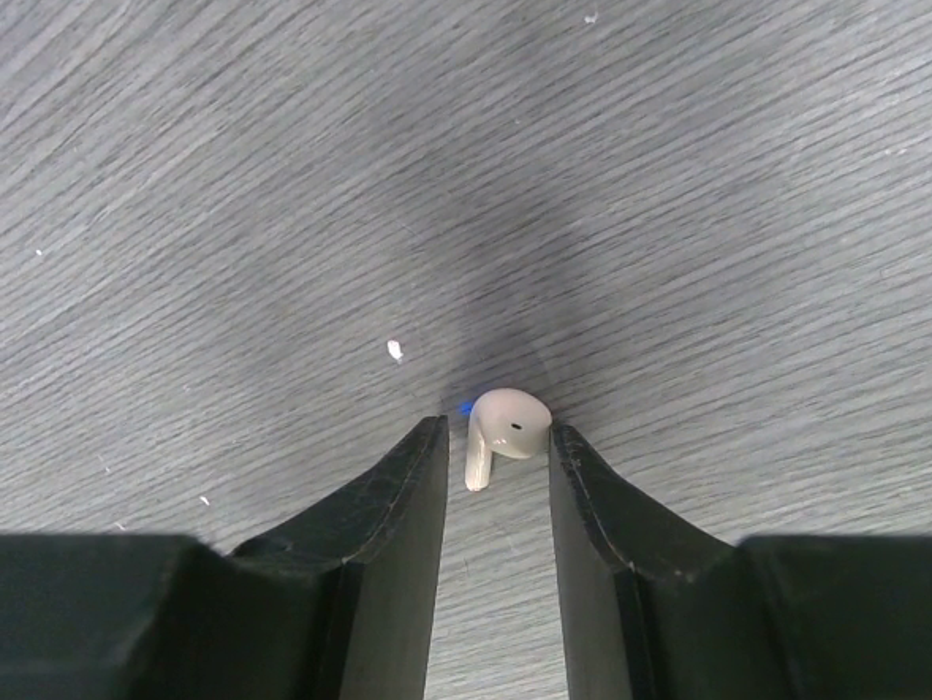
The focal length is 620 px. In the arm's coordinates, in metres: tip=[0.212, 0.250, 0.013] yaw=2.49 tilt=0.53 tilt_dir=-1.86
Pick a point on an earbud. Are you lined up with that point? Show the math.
Earbud: at (508, 425)
Where the gripper would land: (497, 443)
Gap right in the picture ≈ 0.003 m
Gap up in the picture ≈ 0.006 m
Picture right, in the arm's axes = (cos(yaw), sin(yaw)) = (cos(2.49), sin(2.49)) = (-0.795, 0.606)
Picture up, in the arm's axes = (-sin(yaw), cos(yaw)) = (-0.606, -0.795)
Move = gap right × picture right + gap up × picture up = 0.003 × (-0.795, 0.606) + 0.006 × (-0.606, -0.795) = (-0.006, -0.003) m
Target = tip + move = (0.212, 0.250) + (-0.006, -0.003) = (0.206, 0.247) m
Length of the move = √((-0.006)² + (-0.003)²) = 0.007 m
Lined up (within 0.02 m)? 0.007 < 0.02, so yes
